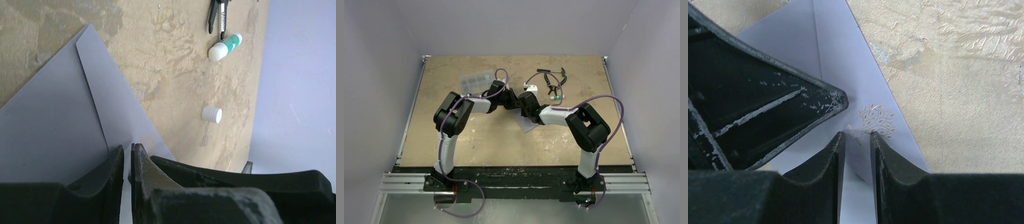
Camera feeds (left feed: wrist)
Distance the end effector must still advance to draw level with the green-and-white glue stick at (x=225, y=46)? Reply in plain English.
The forward distance from the fingertips along the tool axis to the green-and-white glue stick at (x=225, y=46) is 0.139 m.
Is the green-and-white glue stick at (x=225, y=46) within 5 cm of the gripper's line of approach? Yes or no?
no
